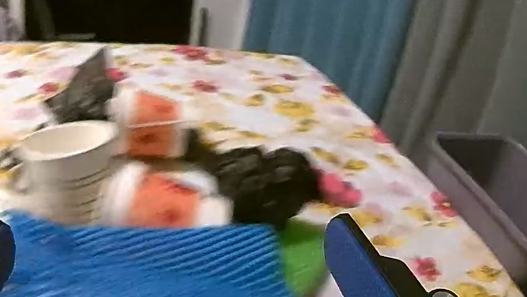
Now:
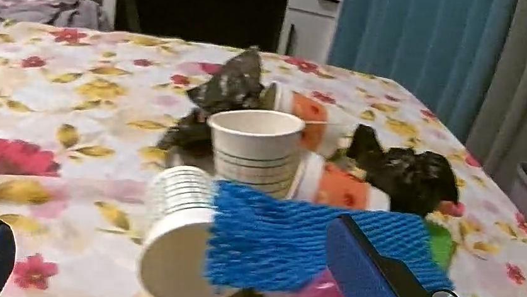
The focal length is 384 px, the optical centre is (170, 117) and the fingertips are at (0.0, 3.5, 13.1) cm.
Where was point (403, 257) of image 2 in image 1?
[235, 281]
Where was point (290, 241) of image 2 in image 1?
[75, 273]
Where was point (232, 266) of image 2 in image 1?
out of view
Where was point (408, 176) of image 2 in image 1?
[247, 183]
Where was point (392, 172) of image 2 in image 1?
[228, 179]
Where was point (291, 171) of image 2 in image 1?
[101, 190]
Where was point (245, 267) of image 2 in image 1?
out of view
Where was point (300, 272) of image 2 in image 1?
out of view
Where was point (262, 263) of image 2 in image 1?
out of view
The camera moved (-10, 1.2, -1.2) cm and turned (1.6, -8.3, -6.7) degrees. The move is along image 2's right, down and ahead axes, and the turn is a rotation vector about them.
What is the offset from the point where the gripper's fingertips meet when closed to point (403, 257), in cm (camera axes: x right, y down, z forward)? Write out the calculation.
In image 1: (235, 281)
Lens distortion: too large to triangulate
Depth ≈ 20.5 cm
Right of the camera ≈ 15.3 cm
Down from the camera ≈ 9.2 cm
Offset = (right, down, depth) − fingertips = (15.3, 9.2, 20.5) − (0.0, 3.5, 13.1) = (15.3, 5.7, 7.4) cm
Between the fingers? no
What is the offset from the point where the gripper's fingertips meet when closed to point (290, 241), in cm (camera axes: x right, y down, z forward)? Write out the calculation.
In image 1: (75, 273)
Lens distortion: too large to triangulate
Depth ≈ 20.0 cm
Right of the camera ≈ 6.8 cm
Down from the camera ≈ 7.0 cm
Offset = (right, down, depth) − fingertips = (6.8, 7.0, 20.0) − (0.0, 3.5, 13.1) = (6.8, 3.5, 6.9) cm
Between the fingers? no
